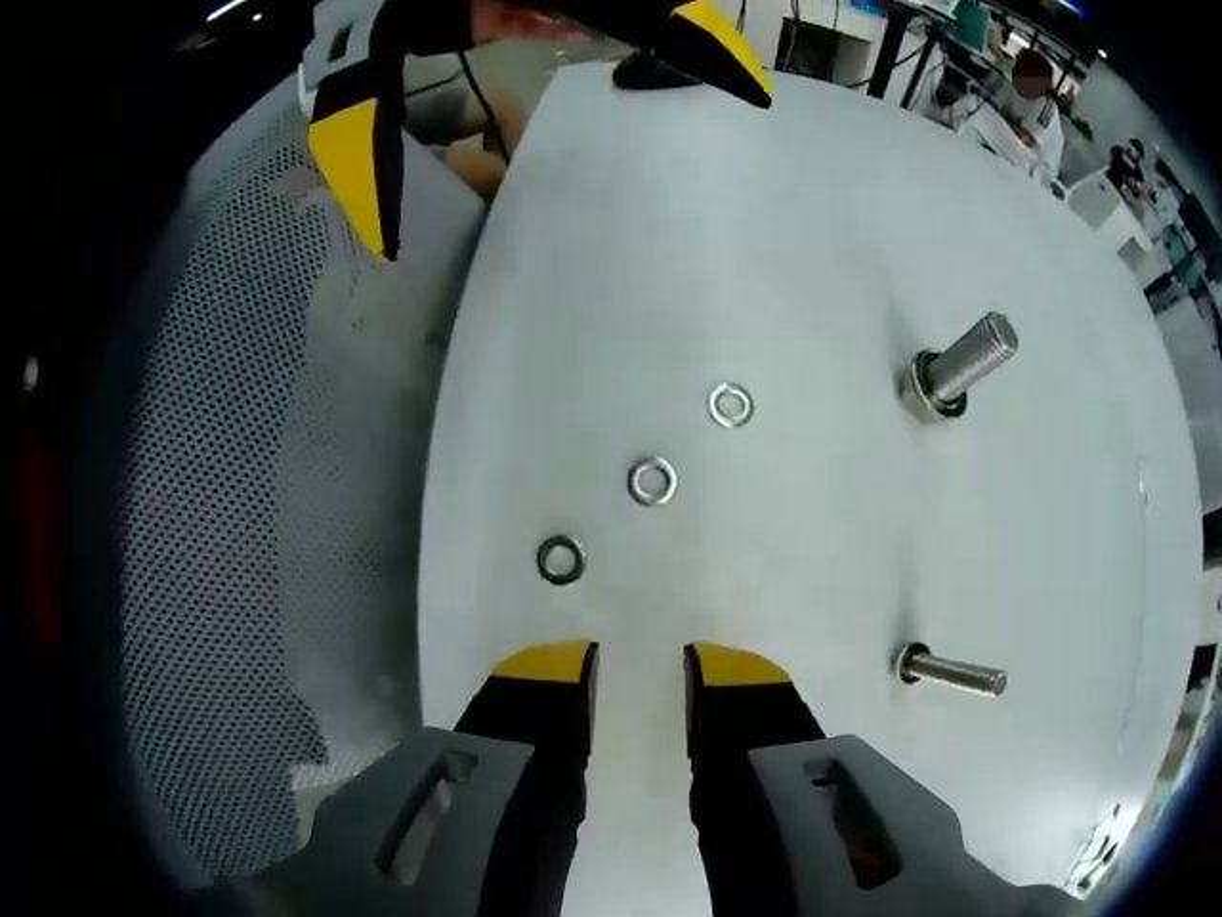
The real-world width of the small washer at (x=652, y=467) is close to 18 mm.
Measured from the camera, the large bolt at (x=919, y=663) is 116 mm away.
